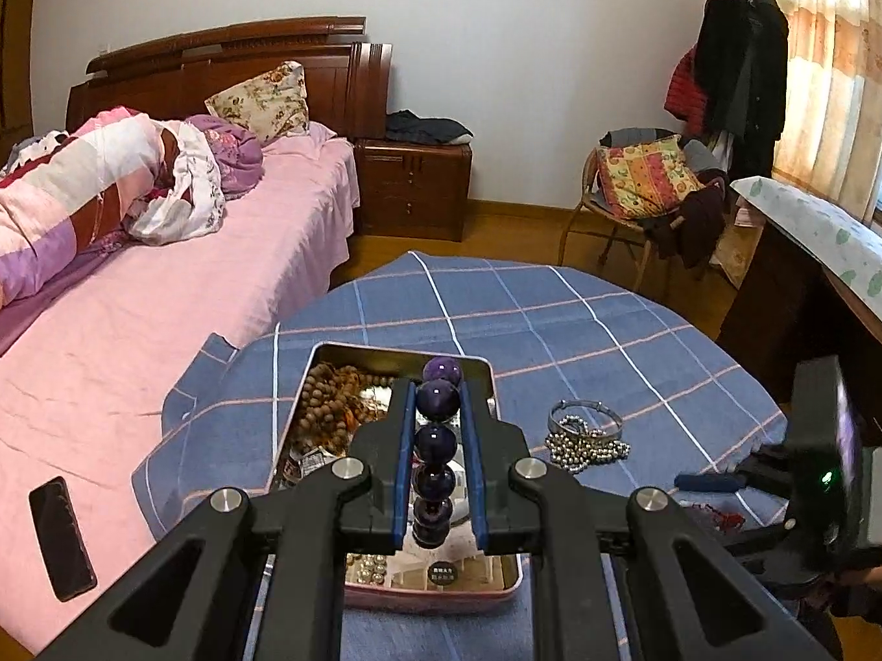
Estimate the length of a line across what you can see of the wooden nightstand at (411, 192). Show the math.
Physical span ≈ 44.3 cm
Edge pixels: (409, 237), (414, 144)
Span in pixels = √((414 − 409)² + (237 − 144)²) = 93 px
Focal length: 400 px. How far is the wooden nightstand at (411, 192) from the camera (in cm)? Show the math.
Depth = focal length × physical span ÷ span in pixels = 400 × 44.3 ÷ 93 = 190.5 cm
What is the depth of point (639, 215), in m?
1.375
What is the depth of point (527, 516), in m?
0.067
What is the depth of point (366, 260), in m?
1.710
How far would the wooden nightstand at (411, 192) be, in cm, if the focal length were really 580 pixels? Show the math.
Depth = focal length × physical span ÷ span in pixels = 580 × 44.3 ÷ 93 = 276.3 cm
